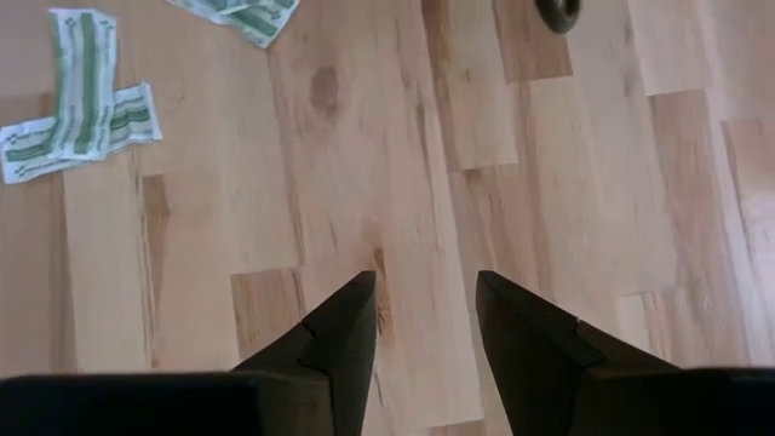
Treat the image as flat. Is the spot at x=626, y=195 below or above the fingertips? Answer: The spot at x=626, y=195 appears above the fingertips in the image.
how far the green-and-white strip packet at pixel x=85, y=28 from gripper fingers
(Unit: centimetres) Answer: That's about 26.4 cm.
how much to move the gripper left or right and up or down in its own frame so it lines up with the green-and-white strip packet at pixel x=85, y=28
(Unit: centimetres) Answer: It's 19.3 cm to the left and 8.0 cm up.
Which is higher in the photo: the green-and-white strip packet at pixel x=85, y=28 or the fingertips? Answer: The green-and-white strip packet at pixel x=85, y=28 is higher in the photo.
